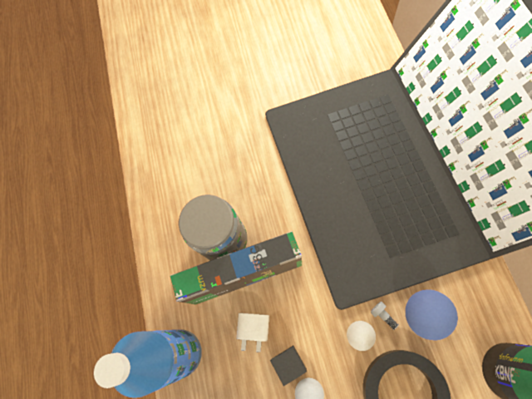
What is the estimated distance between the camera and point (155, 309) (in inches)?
23.18

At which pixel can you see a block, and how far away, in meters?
(288, 365), 0.512 meters

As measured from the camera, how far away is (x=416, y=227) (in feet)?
1.896

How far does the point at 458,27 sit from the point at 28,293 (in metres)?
1.409

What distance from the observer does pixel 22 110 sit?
1498mm

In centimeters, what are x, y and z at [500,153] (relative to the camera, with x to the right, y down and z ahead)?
(32.1, -6.3, 51.3)

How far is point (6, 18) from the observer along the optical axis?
5.457 ft

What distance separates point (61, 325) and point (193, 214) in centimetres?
99.0

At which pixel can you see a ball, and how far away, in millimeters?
(309,389), 499 millimeters

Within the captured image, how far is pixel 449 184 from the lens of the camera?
594 millimetres

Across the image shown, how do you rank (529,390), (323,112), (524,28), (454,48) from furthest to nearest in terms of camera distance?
(323,112) → (454,48) → (524,28) → (529,390)

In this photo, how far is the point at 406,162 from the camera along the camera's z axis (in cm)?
61.1

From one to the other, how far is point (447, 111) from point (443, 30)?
120mm

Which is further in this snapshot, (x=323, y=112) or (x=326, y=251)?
(x=323, y=112)

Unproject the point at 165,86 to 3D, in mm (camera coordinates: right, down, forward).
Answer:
(-192, -217, 719)

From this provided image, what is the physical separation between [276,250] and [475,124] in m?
0.339

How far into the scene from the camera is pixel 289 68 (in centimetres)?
70.4

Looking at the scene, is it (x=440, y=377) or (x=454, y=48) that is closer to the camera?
(x=440, y=377)

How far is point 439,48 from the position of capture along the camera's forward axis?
573 mm
